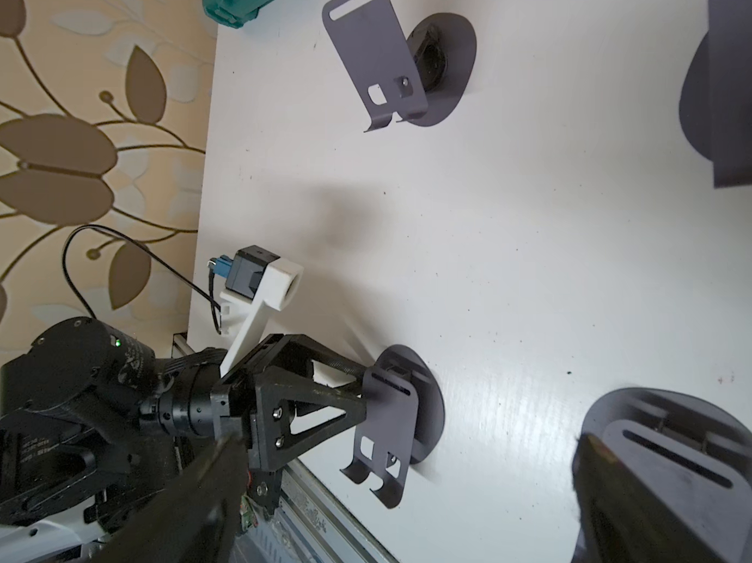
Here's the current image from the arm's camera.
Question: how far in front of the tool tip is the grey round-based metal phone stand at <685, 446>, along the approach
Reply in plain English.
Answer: Approximately 5.0cm.

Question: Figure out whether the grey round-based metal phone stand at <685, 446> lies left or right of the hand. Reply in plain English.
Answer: I'm going with right.

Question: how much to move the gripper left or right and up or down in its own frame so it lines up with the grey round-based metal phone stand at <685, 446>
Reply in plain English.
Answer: It's 12.6cm right and 6.0cm down in the gripper's frame.

